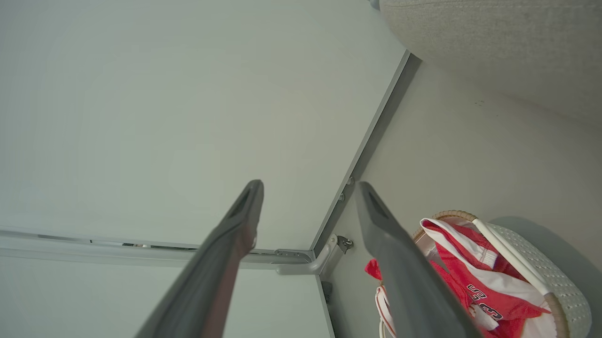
Depth comparison of point column 193, row 195 and the clothing at column 475, row 281: the farther is point column 193, row 195.
The camera's distance to point column 419, row 149 is greater than its distance to point column 461, row 48 by 396 millimetres.
Point column 286, row 129 has a depth from the camera of 717 millimetres.
The segment joining the clothing at column 475, row 281 and point column 461, row 48 has a length of 321 millimetres.
The distance separating point column 419, row 149 and point column 289, row 129 is roughly 378 millimetres.
Ranking point column 349, row 179 and point column 289, row 129 by depth, the farther comes out as point column 349, row 179.
The z-distance from the camera to point column 279, row 90 is 650 millimetres.
